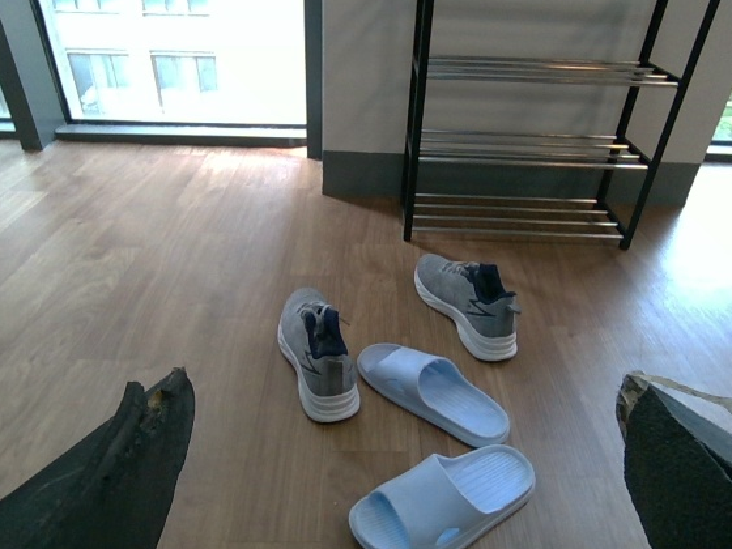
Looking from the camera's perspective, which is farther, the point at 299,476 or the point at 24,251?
the point at 24,251

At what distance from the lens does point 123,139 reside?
1654mm

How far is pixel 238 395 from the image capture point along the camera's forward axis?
30.27 inches

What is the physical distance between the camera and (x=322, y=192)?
1.354 meters

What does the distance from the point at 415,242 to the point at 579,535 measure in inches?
26.42

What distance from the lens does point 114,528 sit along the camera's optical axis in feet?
0.238

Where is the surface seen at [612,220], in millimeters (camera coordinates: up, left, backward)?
(129, -588, -1255)

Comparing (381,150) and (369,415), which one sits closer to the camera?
(369,415)

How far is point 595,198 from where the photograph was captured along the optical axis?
1376 mm

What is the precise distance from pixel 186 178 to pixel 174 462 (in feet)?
4.758

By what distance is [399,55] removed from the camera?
3.779ft

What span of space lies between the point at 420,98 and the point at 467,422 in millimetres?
662

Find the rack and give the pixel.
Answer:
(537,101)

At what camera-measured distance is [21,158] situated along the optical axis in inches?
60.13

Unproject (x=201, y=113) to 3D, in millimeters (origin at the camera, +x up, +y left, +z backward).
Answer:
(583, 593, -1867)

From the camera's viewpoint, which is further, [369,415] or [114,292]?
[114,292]

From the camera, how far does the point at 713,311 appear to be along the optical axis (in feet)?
3.169

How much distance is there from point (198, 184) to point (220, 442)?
87.2 cm
